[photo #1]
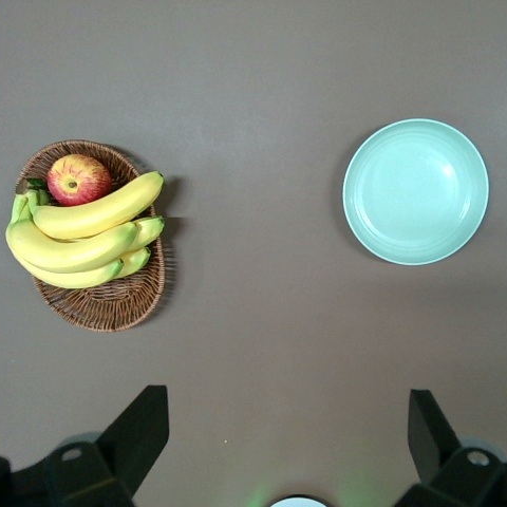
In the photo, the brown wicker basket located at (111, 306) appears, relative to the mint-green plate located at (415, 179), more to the left.
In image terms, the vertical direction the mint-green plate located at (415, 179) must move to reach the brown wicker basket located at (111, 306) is down.
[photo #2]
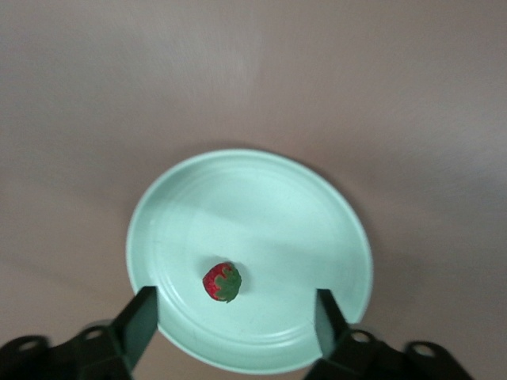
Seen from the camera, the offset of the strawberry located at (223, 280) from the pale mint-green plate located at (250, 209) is 22 mm to the left, 57 mm down and 7 mm back.
